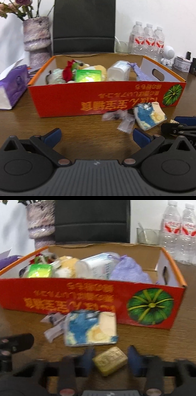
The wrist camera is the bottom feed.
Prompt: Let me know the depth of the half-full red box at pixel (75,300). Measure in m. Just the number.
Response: 0.192

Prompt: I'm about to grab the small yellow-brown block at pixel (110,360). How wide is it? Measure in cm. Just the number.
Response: 3.1

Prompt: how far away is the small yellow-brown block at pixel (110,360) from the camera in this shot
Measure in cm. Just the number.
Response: 13.8

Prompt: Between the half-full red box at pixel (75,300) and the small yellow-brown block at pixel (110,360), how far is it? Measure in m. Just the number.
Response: 0.096

